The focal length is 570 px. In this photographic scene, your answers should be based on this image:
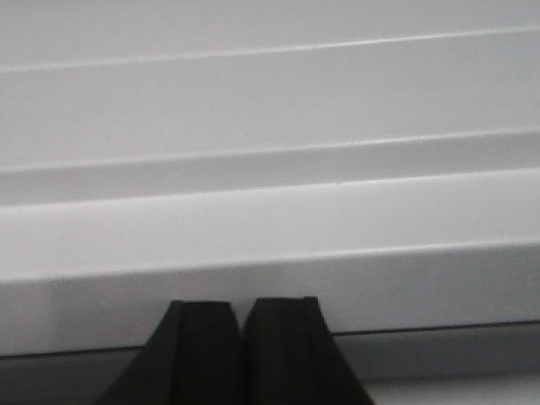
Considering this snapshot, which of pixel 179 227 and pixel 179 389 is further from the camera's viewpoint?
pixel 179 227

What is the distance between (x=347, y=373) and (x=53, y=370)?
102mm

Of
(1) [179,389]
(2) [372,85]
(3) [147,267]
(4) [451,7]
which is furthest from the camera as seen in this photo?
(4) [451,7]

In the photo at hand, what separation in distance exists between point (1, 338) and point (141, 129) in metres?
0.070

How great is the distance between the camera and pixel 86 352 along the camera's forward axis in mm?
157

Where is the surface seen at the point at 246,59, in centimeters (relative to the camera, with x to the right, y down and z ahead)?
(-0.9, -5.3, 20.9)

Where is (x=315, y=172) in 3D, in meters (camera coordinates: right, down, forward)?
(0.013, -0.008, 0.163)

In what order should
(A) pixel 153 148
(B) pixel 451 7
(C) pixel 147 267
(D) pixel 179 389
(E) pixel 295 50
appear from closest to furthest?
(D) pixel 179 389, (C) pixel 147 267, (A) pixel 153 148, (E) pixel 295 50, (B) pixel 451 7

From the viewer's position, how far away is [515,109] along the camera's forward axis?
0.172 m

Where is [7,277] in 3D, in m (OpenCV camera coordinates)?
(-0.066, 0.019, 0.141)

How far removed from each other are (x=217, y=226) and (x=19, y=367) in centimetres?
7.0

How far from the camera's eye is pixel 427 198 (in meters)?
0.158

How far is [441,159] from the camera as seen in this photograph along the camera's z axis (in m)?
0.164

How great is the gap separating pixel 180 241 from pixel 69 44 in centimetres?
12.3

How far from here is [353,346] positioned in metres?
0.160

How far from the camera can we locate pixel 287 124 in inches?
6.71

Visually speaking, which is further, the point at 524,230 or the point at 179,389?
the point at 524,230

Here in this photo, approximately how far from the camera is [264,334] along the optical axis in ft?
0.331

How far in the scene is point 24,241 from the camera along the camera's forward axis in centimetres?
15.0

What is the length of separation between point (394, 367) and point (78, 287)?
0.092 m

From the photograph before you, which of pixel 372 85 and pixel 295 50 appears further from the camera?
pixel 295 50

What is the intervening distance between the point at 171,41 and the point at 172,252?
113 mm

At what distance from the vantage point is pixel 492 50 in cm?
20.5
